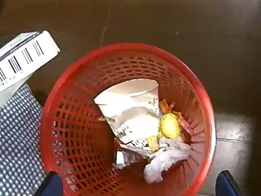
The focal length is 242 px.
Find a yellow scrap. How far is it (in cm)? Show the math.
Location: (171, 127)
Endpoints: (169, 113), (169, 138)
Apparent size = 138 - 113 = 25 px
True size ≈ 3.8 cm
Distance from the camera = focal length * true size / apparent size = 242 * 3.8 / 25 = 36.8 cm
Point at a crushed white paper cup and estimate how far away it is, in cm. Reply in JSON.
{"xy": [131, 100], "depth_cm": 32.7}
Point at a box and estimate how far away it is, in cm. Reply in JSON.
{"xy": [10, 68], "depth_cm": 10.6}
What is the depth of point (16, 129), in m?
0.270
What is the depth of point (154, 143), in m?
0.368
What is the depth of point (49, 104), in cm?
28.2
